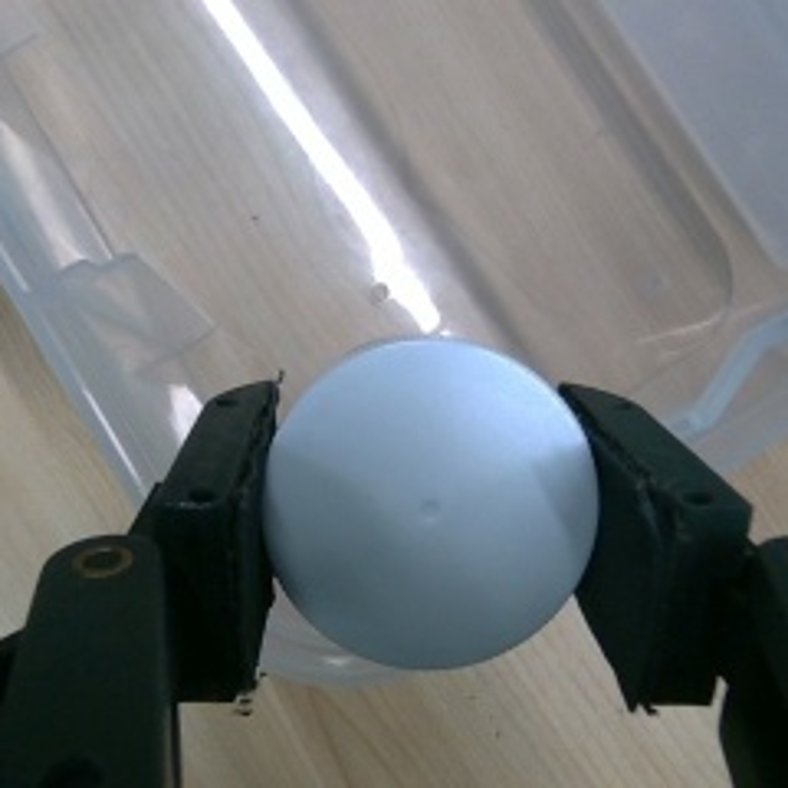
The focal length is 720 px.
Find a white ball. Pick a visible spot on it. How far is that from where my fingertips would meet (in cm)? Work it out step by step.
Where the fingertips would meet: pixel (409, 435), depth: about 11.2 cm
White ball: pixel (428, 497), depth: about 7.9 cm
Ahead = object depth - fingertip depth = 7.9 - 11.2 = -3.3 cm
Right of the fingertips: about -0.1 cm
Down from the fingertips: about 0.5 cm
Straight-line distance = sqrt(ahead^2 + right^2 + down^2) = sqrt((-3.3)^2 + (-0.1)^2 + 0.5^2) = 3.3 cm
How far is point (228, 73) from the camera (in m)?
0.243
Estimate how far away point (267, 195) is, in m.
0.240
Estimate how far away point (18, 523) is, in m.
0.234
